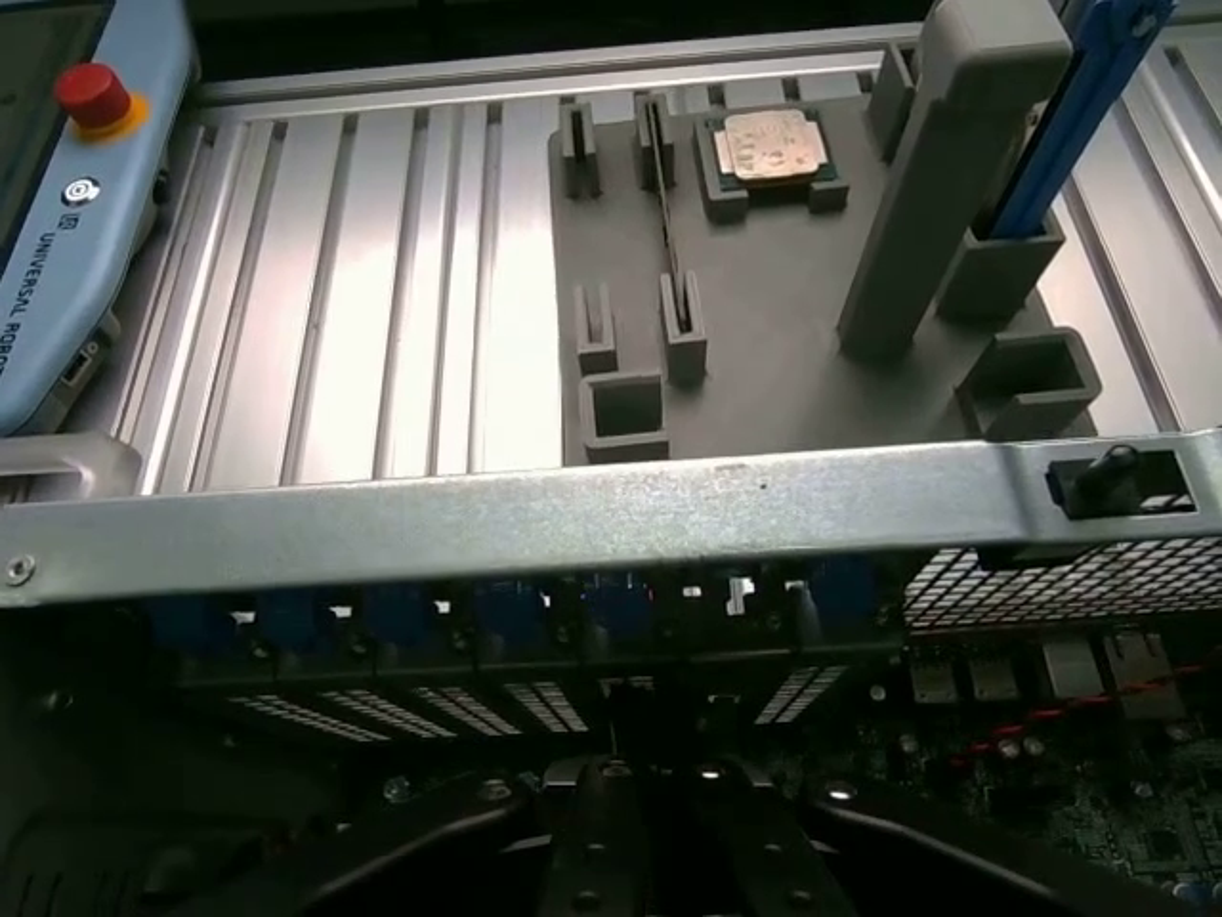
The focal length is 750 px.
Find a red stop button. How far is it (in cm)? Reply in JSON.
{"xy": [90, 94], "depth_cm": 32.3}
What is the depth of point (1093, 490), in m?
0.110
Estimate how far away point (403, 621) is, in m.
0.141
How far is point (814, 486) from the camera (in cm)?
11.4
